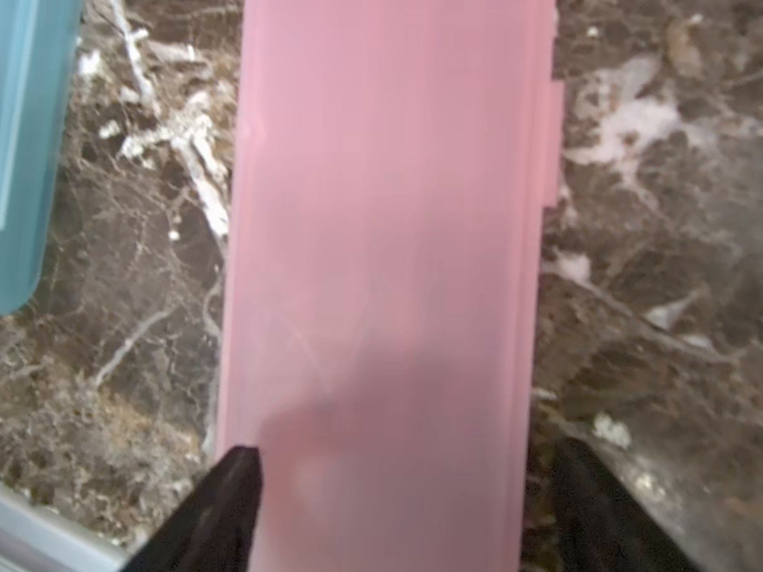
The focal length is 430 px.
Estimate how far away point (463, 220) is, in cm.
10.9
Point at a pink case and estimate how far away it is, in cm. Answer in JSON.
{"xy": [401, 101], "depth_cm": 11.4}
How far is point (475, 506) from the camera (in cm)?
10.7
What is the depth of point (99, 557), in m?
0.132
